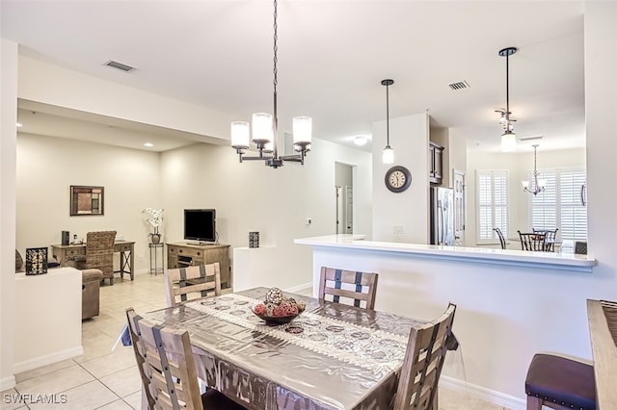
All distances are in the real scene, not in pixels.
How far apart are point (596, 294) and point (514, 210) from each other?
7.15 metres

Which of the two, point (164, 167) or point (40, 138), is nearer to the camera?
point (40, 138)

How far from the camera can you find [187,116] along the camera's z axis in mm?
4188

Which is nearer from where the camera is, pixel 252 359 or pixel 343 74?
pixel 252 359

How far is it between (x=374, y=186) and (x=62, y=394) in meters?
4.13

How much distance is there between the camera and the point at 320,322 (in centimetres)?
196

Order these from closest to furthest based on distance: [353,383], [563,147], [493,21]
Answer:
[353,383] < [493,21] < [563,147]

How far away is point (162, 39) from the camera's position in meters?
2.59

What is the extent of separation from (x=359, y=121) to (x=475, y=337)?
340cm

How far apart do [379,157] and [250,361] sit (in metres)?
3.94

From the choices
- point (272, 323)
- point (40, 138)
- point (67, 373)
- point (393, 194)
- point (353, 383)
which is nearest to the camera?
point (353, 383)

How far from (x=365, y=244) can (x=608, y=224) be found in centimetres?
171

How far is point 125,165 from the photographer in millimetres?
7332

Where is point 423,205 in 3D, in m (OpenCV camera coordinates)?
(1.56, 0.01, 4.53)

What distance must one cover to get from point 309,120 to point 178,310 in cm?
150

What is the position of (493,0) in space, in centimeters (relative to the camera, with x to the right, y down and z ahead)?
(117, -130, 213)

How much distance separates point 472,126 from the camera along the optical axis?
5.40 metres

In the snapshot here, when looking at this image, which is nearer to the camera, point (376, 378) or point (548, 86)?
point (376, 378)

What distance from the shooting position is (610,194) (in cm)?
205

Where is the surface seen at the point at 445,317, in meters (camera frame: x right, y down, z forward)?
(0.56, 0.46, 1.37)

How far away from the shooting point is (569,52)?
9.36 feet

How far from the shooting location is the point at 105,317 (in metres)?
4.43

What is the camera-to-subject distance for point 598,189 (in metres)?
2.09
